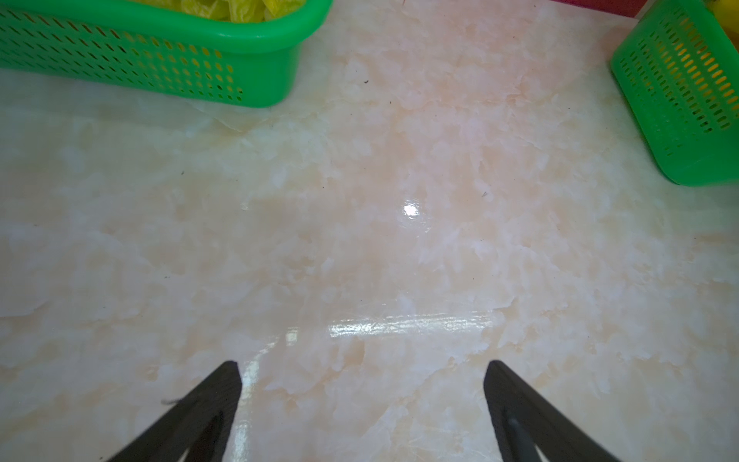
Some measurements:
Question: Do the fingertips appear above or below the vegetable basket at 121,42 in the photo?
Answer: Below

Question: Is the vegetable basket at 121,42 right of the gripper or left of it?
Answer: Left

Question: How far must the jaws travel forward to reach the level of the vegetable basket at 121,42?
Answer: About 0.133 m

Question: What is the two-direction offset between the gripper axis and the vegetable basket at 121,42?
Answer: 0.156 m left, 0.112 m up

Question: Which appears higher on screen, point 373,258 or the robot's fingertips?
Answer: Point 373,258

